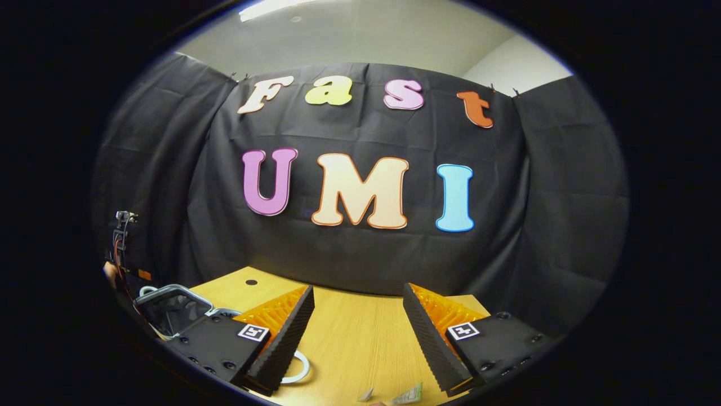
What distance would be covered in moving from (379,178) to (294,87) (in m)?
0.749

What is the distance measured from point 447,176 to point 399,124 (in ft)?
1.108

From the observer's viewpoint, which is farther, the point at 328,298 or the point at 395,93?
the point at 395,93

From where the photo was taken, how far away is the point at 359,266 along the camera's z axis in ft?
2.282

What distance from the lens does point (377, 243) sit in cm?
68.8

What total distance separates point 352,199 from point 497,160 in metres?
0.734

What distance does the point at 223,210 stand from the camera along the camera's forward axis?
2.280 feet

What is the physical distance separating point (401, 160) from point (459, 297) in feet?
2.536

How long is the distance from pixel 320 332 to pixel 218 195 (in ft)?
2.690

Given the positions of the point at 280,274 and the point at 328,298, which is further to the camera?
the point at 280,274

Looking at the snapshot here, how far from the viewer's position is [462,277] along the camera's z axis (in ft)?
2.237

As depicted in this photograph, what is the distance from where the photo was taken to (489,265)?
0.702 metres

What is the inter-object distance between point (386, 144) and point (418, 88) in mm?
456

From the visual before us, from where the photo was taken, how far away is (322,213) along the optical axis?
0.686 metres

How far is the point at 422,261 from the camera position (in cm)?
67.8

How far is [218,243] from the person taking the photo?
0.701 meters

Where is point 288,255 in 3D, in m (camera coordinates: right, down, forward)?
(-0.305, 0.232, 0.702)

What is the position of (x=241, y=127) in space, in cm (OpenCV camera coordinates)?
(-61.7, -47.5, 69.4)

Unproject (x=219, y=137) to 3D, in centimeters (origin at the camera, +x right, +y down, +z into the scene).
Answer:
(-76.2, -43.1, 68.3)

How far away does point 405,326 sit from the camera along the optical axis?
1.576ft
